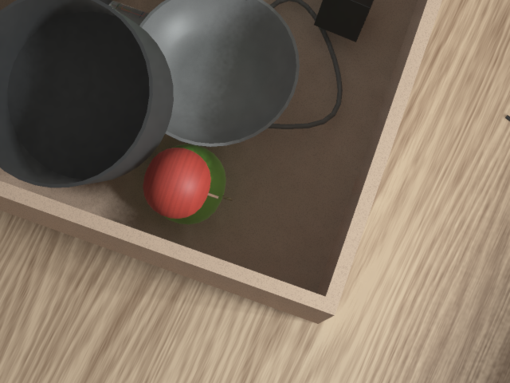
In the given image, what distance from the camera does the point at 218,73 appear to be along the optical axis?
1.051 meters

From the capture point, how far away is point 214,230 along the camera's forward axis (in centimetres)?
108.0

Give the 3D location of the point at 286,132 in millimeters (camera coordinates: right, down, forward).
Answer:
(33, -62, 1096)

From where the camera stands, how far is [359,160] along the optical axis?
109.2 centimetres

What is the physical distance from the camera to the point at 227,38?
41.76 inches

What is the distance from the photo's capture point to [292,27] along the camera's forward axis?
1114 millimetres

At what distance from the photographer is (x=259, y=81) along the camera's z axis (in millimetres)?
1048

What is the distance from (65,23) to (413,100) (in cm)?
36.7

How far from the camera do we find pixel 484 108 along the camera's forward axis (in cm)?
110.4

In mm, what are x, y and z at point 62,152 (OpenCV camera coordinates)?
(-183, -37, 1004)

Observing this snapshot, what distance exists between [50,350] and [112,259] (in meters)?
0.110

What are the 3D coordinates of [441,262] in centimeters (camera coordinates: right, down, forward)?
(19.0, 7.2, 107.9)

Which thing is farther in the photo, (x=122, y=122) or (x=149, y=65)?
(x=122, y=122)

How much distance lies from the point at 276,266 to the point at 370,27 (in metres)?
0.271

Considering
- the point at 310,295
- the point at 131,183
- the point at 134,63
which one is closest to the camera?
the point at 310,295

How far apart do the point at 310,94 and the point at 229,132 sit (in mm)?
125

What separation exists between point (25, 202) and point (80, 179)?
0.141 m

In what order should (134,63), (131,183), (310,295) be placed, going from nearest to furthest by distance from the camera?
(310,295) → (134,63) → (131,183)

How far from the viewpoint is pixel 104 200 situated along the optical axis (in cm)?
108.5

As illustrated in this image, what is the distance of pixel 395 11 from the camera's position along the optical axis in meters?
1.117

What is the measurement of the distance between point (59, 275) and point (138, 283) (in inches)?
3.19

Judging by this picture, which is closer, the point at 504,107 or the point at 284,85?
the point at 284,85

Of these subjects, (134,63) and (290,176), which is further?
(290,176)
